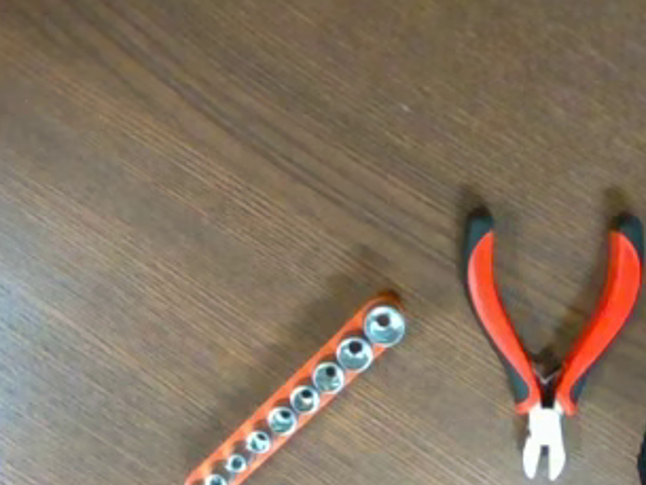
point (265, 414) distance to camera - 28.9 cm
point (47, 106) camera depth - 29.5 cm
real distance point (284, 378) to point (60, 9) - 18.6 cm
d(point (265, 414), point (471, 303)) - 9.5 cm
